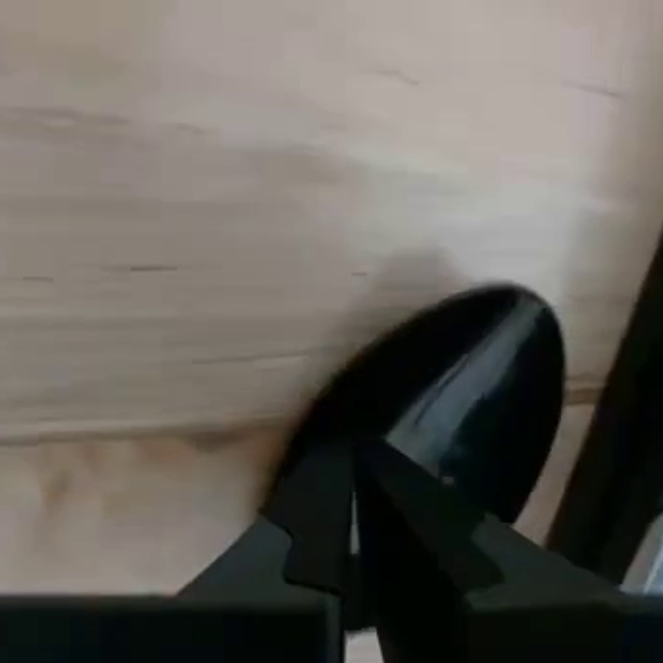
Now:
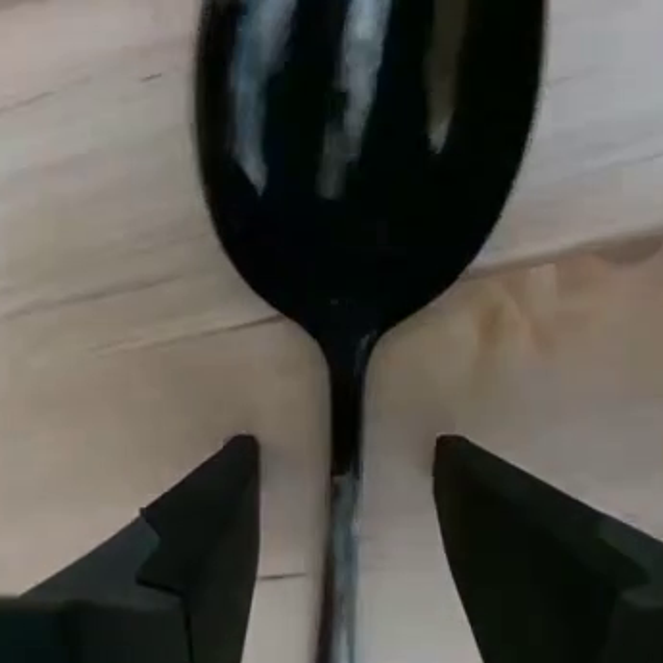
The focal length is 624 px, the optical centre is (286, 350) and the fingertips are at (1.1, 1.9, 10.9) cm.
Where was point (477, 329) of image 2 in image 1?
[42, 491]
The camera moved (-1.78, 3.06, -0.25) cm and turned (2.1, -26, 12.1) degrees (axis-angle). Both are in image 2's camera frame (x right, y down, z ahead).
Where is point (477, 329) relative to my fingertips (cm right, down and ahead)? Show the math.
In image 1: (42, 491)
Lens distortion: small
Without the rotation = (42, 491) rotated by (-2.1, 26, -12.1) degrees = (369, 523)
Disparity in y = 523 - 329 = 194 px
Pixels from centre = 523 - 350 = 173 px
Depth = (focal length * move down - pixels from centre * move ahead) / disparity = (624 * 3.06 - 173 * (-0.25)) / 194 = (1909.44 - (-43.25)) / 194 = 1952.69 / 194 = 10.1 cm
Right of the camera = (x - centre x) * depth / focal length = (477 - 286) * 10.1 / 624 = 3.1 cm
Down from the camera = (y - centre y) * depth / focal length = (329 - 350) * 10.1 / 624 = -0.3 cm
From the fingertips = (right, down, depth) - fingertips = (3.1, -0.3, 10.1) - (1.1, 1.9, 10.9) = (2.0, -2.2, -0.8) cm
Is that point where the fingertips would close? no
